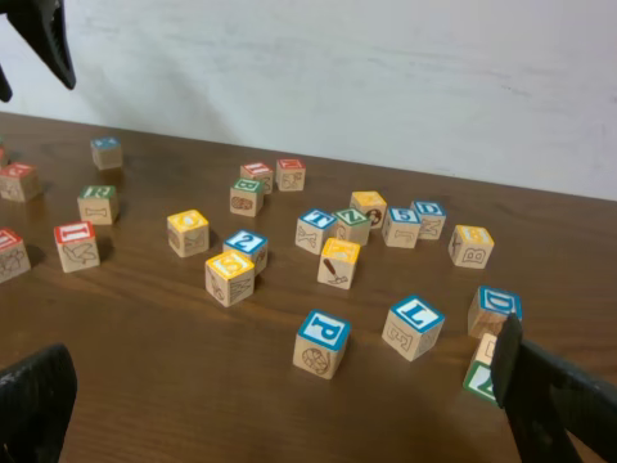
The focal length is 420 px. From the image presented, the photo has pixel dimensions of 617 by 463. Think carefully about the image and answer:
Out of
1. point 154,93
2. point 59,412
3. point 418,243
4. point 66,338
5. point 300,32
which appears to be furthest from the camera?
point 154,93

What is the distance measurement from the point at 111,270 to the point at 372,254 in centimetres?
24.9

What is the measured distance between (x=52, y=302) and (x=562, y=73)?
2.010 feet

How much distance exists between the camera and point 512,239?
0.487 metres

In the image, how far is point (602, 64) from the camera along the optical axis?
0.522m

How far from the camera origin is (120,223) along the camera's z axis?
1.376ft

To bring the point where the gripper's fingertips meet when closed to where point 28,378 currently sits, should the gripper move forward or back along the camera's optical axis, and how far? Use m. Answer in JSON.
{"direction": "back", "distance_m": 0.021}

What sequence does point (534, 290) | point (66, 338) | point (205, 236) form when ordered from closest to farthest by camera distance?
point (66, 338) → point (205, 236) → point (534, 290)

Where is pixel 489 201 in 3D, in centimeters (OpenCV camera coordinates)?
(23.7, -4.0, 56.3)

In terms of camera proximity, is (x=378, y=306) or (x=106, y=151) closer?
(x=378, y=306)

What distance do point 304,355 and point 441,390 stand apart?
0.328 feet

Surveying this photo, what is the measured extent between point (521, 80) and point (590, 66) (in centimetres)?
7.7

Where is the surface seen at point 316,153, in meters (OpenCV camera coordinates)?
(0.011, -0.115, 0.621)

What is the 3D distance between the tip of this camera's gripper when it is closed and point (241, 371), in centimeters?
20.9

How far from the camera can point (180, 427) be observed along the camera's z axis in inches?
9.79

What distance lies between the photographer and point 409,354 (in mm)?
313

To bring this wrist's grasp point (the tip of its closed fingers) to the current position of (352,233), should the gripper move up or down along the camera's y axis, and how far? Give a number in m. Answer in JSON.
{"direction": "up", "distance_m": 0.033}

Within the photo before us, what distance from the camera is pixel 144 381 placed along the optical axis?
27.2 cm

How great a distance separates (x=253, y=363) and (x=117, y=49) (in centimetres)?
50.6

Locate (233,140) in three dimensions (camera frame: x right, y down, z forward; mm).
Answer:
(-114, -137, 625)

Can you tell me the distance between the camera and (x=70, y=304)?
0.318 m

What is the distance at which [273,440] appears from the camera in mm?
251

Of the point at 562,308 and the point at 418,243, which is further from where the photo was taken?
the point at 418,243

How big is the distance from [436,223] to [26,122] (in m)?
0.617

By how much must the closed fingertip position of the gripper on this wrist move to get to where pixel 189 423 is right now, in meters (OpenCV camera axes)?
(-0.067, 0.084, 0.157)

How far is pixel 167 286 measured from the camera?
351 mm
